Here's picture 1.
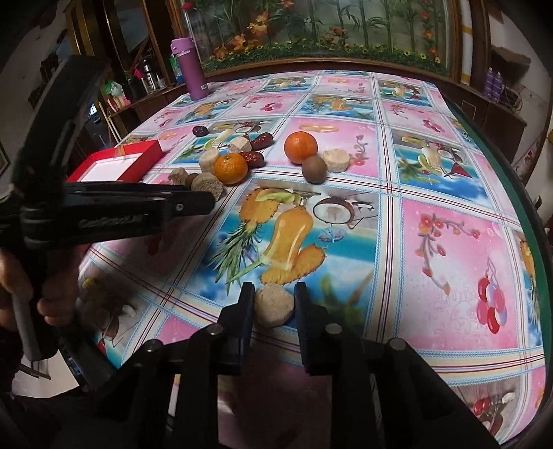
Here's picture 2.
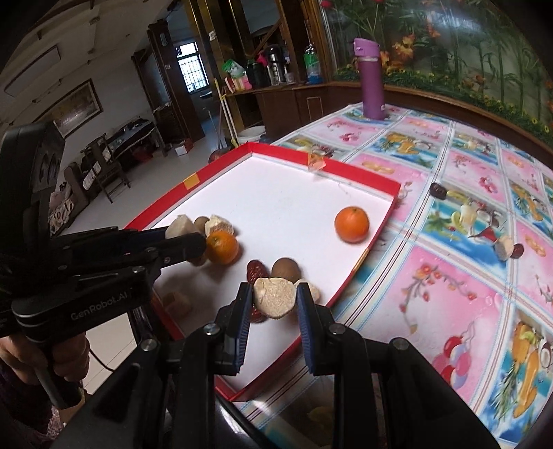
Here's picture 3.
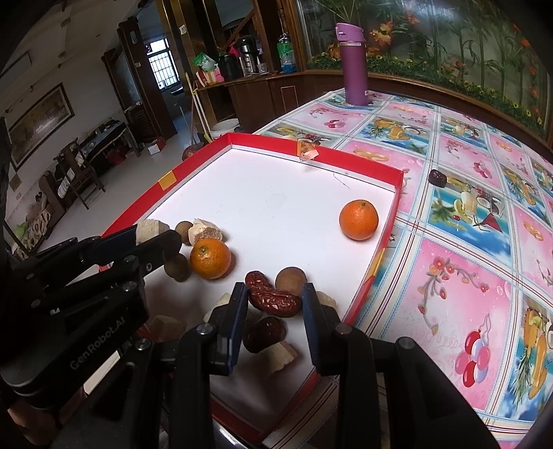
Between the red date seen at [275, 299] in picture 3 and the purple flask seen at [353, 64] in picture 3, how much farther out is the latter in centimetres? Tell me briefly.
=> The purple flask seen at [353, 64] in picture 3 is farther by 23.5 centimeters.
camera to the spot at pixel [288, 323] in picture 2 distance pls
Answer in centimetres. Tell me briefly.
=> Maybe 15.3 centimeters.
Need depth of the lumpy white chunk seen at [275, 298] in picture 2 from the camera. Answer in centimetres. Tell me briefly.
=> The camera is 11.6 centimeters from the lumpy white chunk seen at [275, 298] in picture 2.
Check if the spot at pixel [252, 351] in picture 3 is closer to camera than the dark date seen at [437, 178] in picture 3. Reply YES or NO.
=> YES
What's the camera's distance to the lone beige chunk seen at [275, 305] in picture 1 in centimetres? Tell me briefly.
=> Looks like 11.3 centimeters.
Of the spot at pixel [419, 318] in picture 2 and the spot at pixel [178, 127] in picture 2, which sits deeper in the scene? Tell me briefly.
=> The spot at pixel [178, 127] in picture 2 sits farther back.
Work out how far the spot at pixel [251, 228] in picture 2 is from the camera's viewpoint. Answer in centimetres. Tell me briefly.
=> Its depth is about 23.4 centimeters.
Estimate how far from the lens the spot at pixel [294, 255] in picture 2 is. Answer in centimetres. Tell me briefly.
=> About 19.7 centimeters from the camera.
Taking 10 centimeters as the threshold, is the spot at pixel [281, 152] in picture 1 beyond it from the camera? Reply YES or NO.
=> YES
